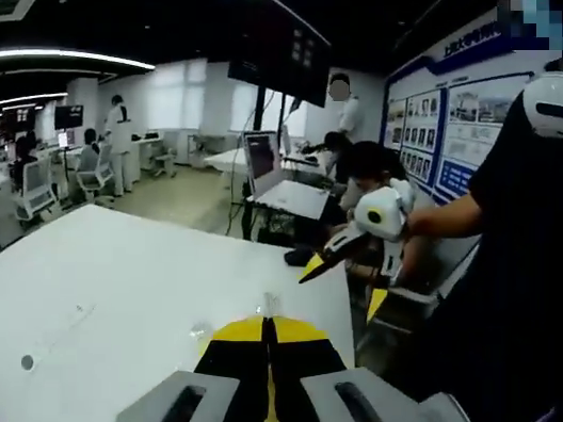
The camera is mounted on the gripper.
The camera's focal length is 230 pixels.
Operator: From where this photo was taken, how far away is the point at (226,132), in metres? Answer in a sentence.
Robot: The point at (226,132) appears at a camera distance of 4.45 meters.
Operator: Which sits closer to the camera, the point at (223,212) or the point at (180,147), in this frame? Answer in a sentence.
Robot: Depth-wise, of the point at (223,212) and the point at (180,147), the nearer is the point at (223,212).
Operator: Estimate how far the point at (180,147) lies from the point at (226,132) in the physical scene. Use metres. Answer in a sentence.
Robot: The real-world distance between the point at (226,132) and the point at (180,147) is approximately 1.10 meters.
Operator: The point at (164,82) is further than the point at (157,307) by how much, in metres? Answer in a sentence.
Robot: Compared with the point at (157,307), the point at (164,82) is farther from the lens by 3.70 meters.
Operator: Quick one: depth of the point at (137,135), in metres? Answer in a sentence.
Robot: From the look of it, the point at (137,135) is 3.60 meters from the camera.
